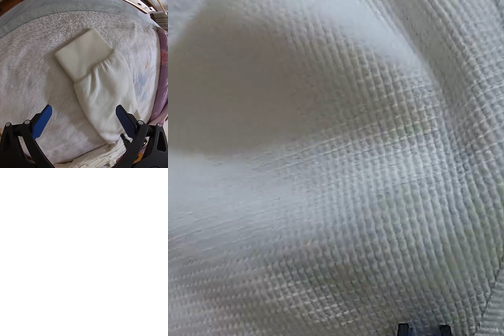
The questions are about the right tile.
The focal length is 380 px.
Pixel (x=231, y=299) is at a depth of 0.14 m.
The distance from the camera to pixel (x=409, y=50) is 0.13 m.
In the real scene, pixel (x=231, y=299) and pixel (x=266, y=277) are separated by 0.02 m, point to point.
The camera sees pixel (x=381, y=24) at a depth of 0.14 m.
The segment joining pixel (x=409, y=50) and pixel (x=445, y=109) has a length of 0.03 m.
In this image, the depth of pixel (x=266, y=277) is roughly 0.13 m.
